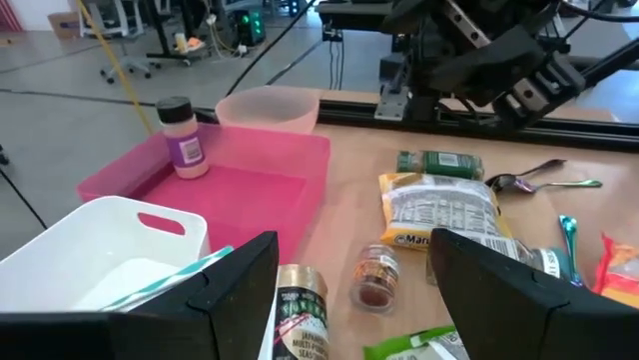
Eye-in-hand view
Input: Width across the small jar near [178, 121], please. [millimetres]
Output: 41 millimetres wide.
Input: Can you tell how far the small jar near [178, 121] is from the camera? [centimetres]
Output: About 43.1 centimetres from the camera.
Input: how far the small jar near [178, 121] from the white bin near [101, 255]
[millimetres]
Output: About 191 millimetres.
